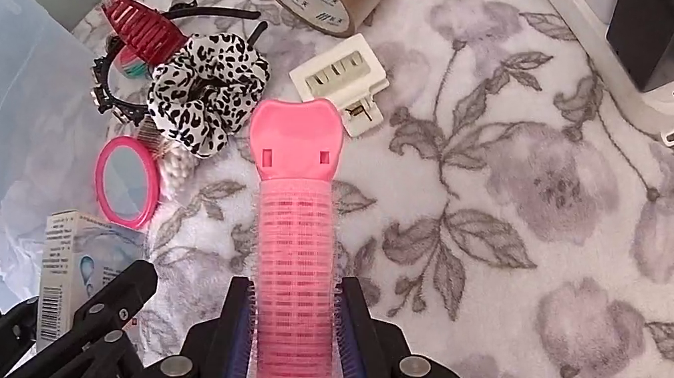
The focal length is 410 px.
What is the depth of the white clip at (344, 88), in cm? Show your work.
Physical span: about 5.2 cm
Edges: (324, 52), (368, 130)
Span in the image = sqrt((368 - 324)^2 + (130 - 52)^2) = 90 px
Depth = focal length * physical span / span in the image = 410 * 5.2 / 90 = 23.7 cm
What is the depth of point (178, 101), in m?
0.239
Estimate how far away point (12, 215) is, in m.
0.233
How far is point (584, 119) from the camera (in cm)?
18.0
